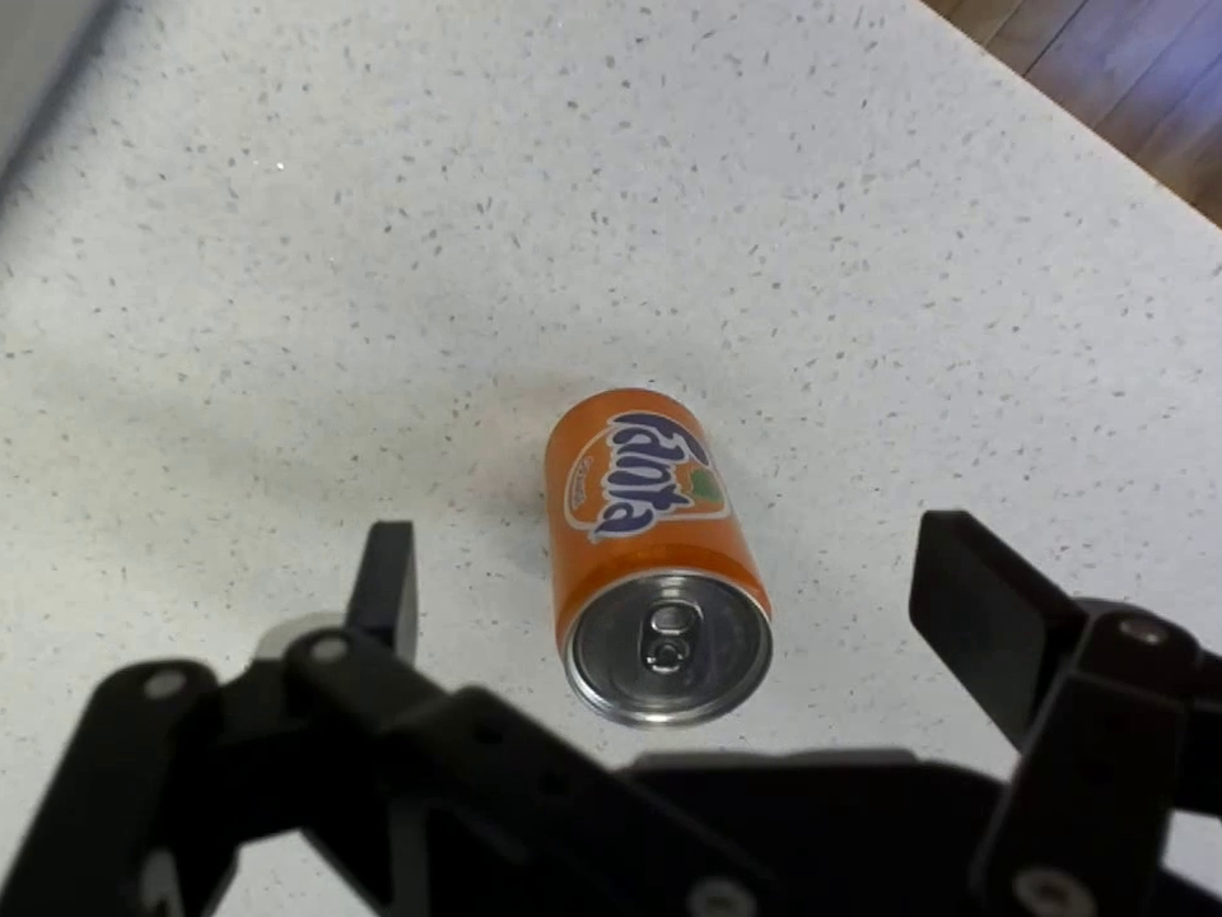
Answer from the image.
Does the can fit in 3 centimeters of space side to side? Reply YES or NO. NO
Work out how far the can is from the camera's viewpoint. approximately 23.2 centimeters
